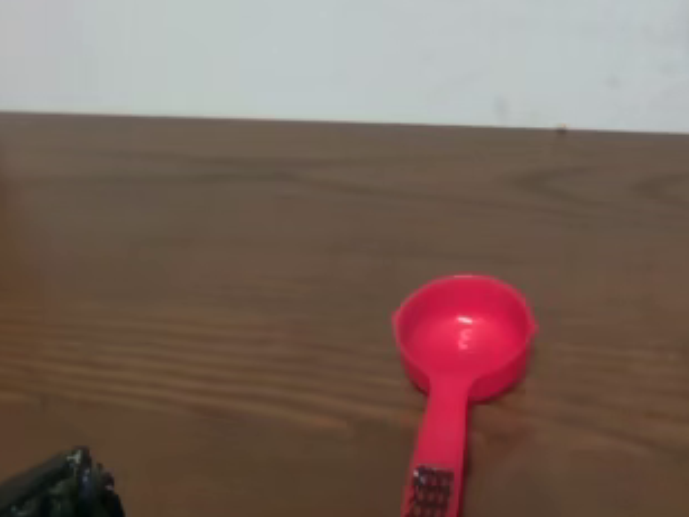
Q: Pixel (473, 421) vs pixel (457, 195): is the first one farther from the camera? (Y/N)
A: N
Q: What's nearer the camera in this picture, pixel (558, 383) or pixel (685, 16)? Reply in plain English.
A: Of pixel (558, 383) and pixel (685, 16), the lower depth value goes to pixel (558, 383).
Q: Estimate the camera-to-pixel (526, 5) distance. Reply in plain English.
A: The distance from the camera to pixel (526, 5) is 54.1 centimetres.
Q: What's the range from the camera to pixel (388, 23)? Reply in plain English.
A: Relative to the camera, pixel (388, 23) sits at a depth of 58.2 centimetres.
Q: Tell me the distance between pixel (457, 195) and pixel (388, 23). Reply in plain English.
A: From pixel (457, 195) to pixel (388, 23) it is 16.8 centimetres.
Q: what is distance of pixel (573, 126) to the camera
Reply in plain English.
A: Relative to the camera, pixel (573, 126) sits at a depth of 58.3 centimetres.
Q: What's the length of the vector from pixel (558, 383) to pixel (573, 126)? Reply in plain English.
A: The Euclidean distance from pixel (558, 383) to pixel (573, 126) measures 31.2 centimetres.
